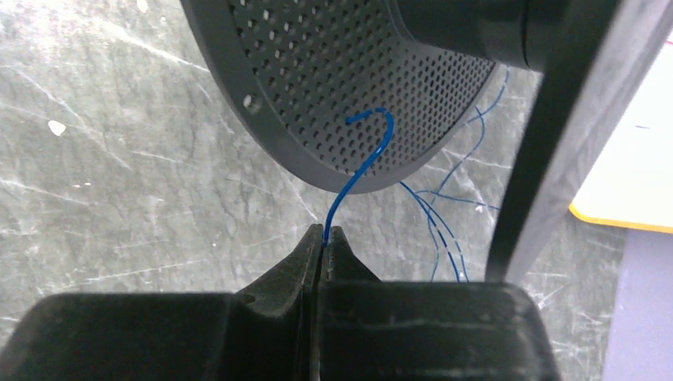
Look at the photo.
How far back from the lens is point (445, 175)?
36.7 centimeters.

How far is point (52, 220) from where the picture was taken?
26.3 centimeters.

Distance from camera to point (631, 319): does it exceed 30 centimeters?
Yes.

What's the camera's distance to point (393, 14)?
11.1 centimeters.

Point (591, 289) is how far from point (393, 14)?
52.8 centimeters.

